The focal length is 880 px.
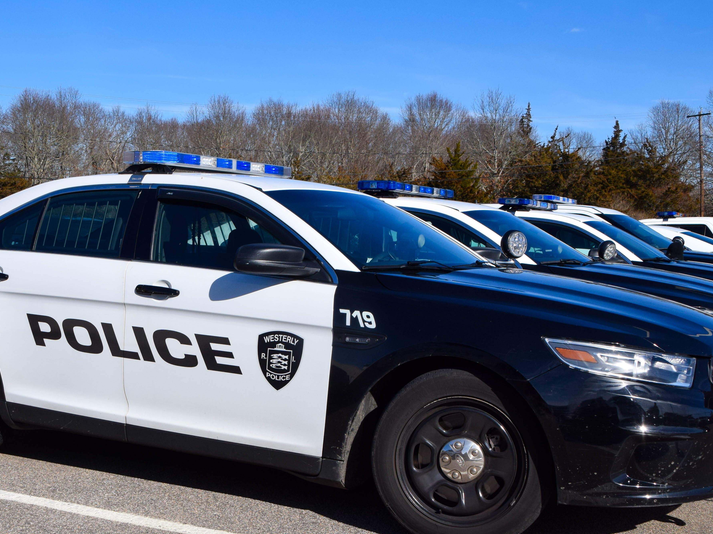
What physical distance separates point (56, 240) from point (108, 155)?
6699 cm

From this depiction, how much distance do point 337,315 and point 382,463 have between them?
677 mm

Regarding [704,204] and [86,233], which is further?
[704,204]

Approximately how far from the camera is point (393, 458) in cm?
379

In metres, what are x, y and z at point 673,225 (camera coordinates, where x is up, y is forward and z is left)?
(0.84, 17.77, -6.33)

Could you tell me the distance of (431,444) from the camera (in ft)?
12.3

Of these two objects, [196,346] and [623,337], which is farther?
[196,346]

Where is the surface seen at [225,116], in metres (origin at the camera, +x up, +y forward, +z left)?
(13.42, 78.44, 11.66)

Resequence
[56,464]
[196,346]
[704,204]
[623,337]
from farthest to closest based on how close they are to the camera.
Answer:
[704,204] → [56,464] → [196,346] → [623,337]

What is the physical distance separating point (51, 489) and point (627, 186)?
53.1m

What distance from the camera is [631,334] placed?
11.4 ft

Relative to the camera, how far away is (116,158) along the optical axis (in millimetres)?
67110

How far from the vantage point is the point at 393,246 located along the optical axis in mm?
4528

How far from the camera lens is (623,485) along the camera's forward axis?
3468 mm

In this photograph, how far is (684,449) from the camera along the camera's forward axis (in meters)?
3.44

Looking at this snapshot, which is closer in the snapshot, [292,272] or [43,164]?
[292,272]

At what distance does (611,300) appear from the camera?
13.0 feet

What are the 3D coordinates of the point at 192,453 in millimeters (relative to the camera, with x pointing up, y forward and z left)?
(-973, 4540, 851)

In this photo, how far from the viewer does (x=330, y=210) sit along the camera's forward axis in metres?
4.55

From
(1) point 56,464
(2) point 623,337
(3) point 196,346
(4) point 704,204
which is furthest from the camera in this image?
(4) point 704,204

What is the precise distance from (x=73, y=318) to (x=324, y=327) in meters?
1.47

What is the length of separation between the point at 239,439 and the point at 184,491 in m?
0.64

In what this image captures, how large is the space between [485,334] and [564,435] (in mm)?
508
